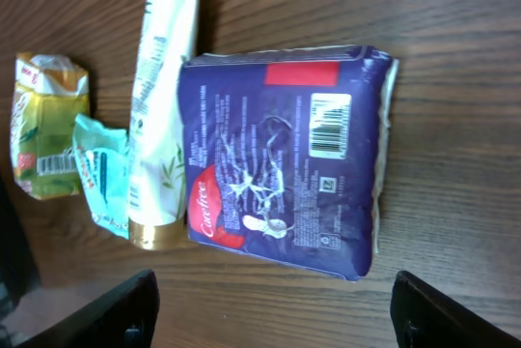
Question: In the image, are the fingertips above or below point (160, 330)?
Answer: above

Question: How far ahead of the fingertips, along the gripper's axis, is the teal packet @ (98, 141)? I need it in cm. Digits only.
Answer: 19.8

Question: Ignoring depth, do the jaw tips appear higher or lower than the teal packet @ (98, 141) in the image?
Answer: lower

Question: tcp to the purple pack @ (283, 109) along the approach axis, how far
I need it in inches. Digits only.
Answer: 3.5

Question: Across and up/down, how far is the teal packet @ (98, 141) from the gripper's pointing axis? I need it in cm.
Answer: 16.1 to the left, then 2.1 down

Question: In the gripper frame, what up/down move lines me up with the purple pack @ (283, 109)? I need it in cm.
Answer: 3.3 up

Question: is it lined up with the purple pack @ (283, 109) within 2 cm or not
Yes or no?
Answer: no

